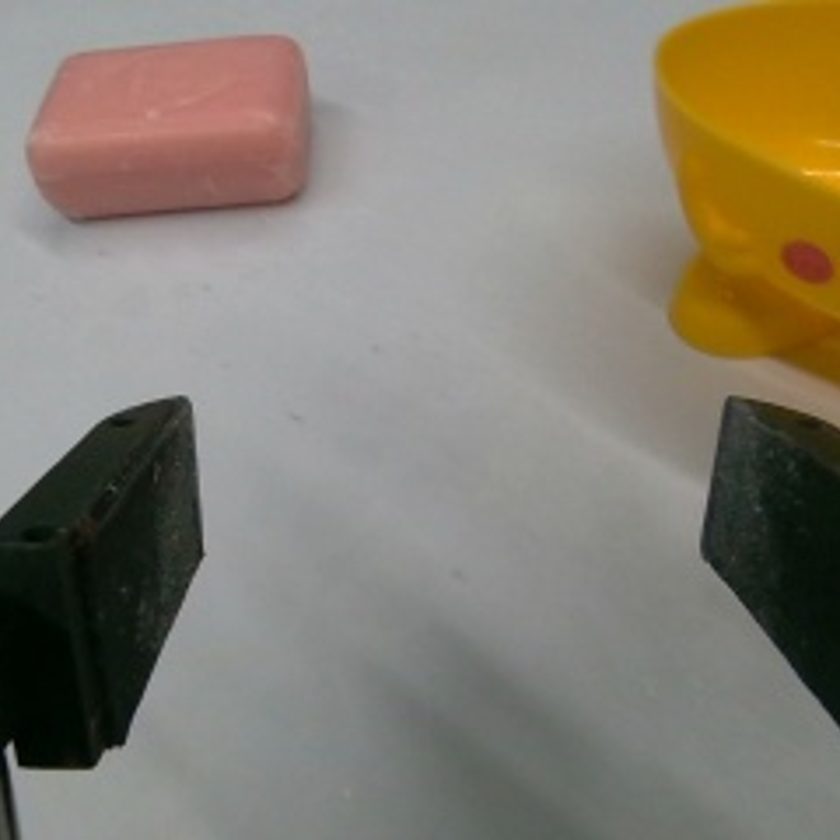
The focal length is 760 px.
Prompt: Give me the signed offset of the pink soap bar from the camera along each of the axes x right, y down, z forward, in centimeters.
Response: (-5.9, -8.2, 20.7)

